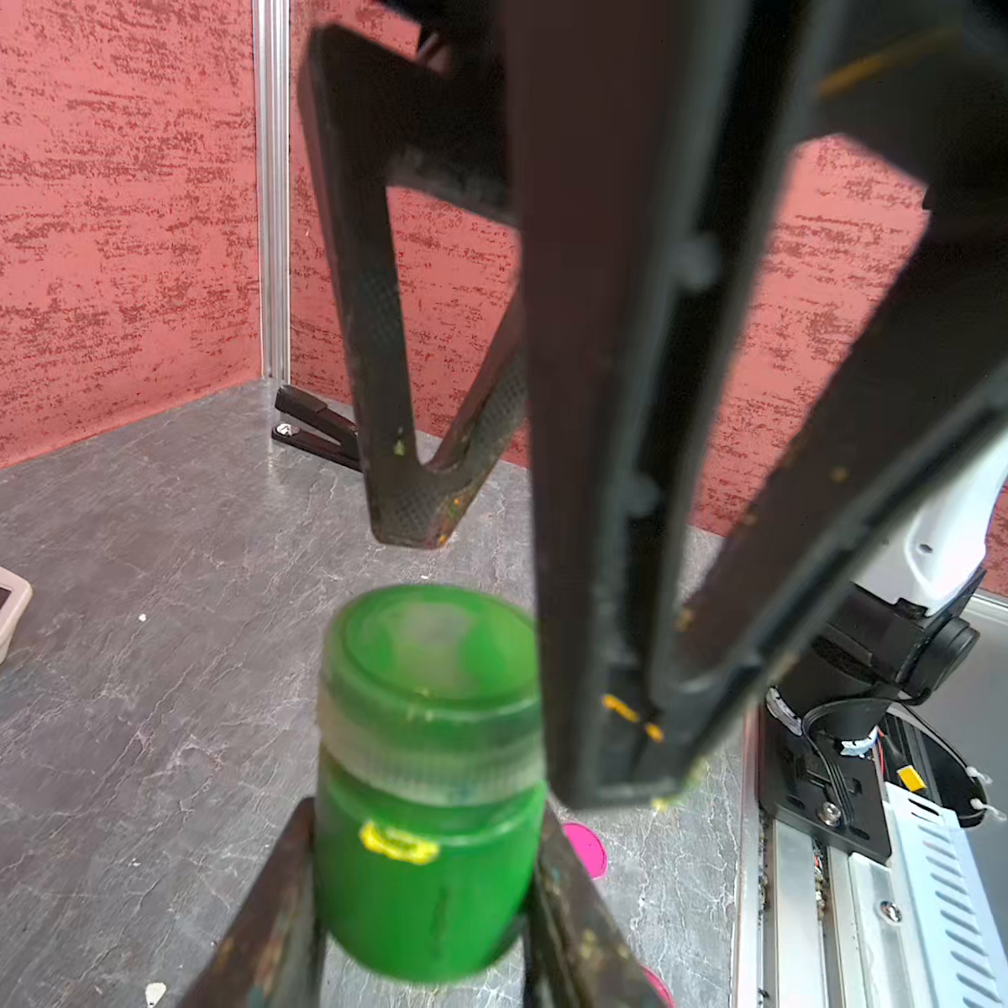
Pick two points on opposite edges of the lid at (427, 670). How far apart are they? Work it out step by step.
True span ≈ 2.9 cm
Opposite edges: (424, 584), (433, 804)
Span in pixels = √((433 − 424)² + (804 − 584)²) = 220 px
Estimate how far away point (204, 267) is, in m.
0.77
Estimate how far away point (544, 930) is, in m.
0.07
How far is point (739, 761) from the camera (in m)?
0.39
